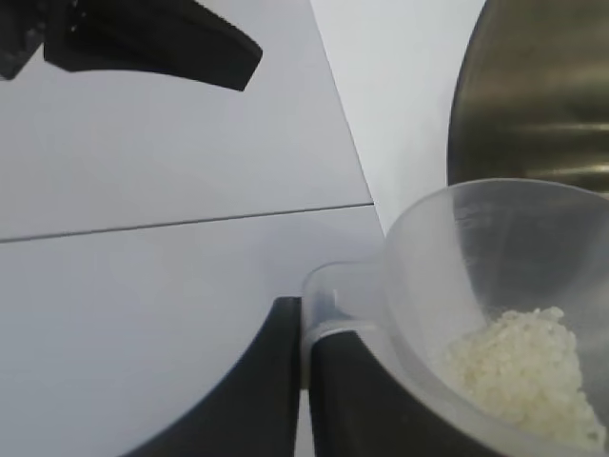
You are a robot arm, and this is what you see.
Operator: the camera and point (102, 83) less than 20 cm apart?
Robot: nope
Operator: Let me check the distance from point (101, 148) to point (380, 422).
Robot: approx. 41.7 cm
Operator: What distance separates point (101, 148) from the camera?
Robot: approx. 42.9 cm
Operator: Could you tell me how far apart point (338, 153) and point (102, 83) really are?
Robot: approx. 23.6 cm
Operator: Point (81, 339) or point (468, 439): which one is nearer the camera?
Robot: point (468, 439)
